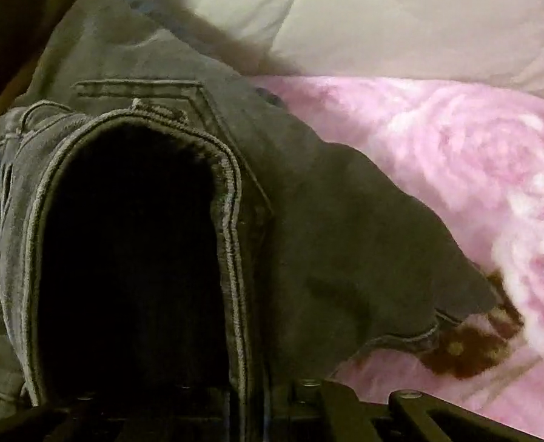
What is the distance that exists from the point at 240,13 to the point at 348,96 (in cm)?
10.7

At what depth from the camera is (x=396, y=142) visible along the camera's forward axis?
0.310 metres

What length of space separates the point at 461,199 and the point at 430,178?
0.087ft

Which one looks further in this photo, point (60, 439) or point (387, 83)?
point (387, 83)

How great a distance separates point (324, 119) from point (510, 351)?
214 millimetres

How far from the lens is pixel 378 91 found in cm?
33.8

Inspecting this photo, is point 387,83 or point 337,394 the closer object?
point 337,394

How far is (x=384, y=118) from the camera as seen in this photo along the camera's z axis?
0.324m

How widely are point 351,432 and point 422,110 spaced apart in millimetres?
290

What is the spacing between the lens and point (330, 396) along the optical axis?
8.8 cm

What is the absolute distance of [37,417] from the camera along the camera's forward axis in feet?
0.236

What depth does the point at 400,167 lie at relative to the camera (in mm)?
300

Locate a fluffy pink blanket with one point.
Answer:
[490,174]

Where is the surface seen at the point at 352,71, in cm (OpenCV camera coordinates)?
(6.6, -12.4, 35.5)

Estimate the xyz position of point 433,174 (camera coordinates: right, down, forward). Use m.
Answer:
(0.107, -0.032, 0.287)

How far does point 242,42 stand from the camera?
0.347 metres

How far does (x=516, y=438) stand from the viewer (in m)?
0.065

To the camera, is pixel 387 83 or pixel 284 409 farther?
pixel 387 83
